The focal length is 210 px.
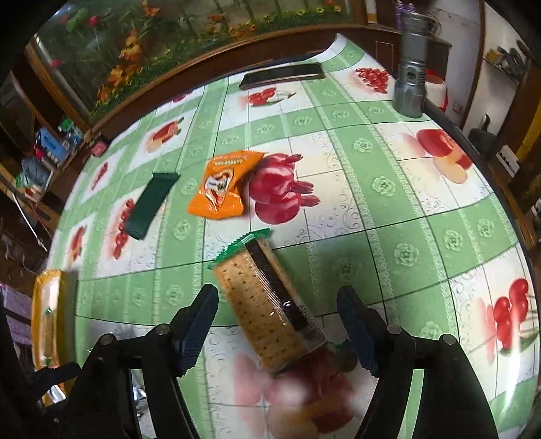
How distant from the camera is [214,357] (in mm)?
133

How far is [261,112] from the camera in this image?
278mm

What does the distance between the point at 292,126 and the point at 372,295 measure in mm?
208

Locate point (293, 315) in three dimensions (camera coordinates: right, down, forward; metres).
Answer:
(0.014, 0.060, 0.120)

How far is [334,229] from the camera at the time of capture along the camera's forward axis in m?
0.16

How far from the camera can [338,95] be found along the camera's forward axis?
26.1cm

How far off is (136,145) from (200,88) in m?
0.20

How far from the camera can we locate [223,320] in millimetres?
148

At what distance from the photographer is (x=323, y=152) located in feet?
0.68

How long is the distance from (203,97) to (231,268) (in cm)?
39.6

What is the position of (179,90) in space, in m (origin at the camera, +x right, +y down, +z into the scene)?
(-0.499, -0.719, 0.916)

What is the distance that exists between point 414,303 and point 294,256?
10.2 centimetres

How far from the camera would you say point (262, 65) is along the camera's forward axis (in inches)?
15.33

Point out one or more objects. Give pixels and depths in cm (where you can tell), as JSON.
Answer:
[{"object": "grey flashlight", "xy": [411, 74]}, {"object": "black phone", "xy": [282, 75], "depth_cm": 32.4}, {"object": "yellow box", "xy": [49, 322]}, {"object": "orange snack packet", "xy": [223, 184], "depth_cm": 18.9}, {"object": "dark green packet", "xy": [151, 205], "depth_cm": 22.7}]

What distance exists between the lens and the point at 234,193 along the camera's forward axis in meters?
0.18

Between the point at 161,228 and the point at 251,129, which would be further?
the point at 251,129

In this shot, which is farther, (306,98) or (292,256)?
(306,98)

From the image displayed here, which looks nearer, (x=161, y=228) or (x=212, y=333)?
(x=212, y=333)
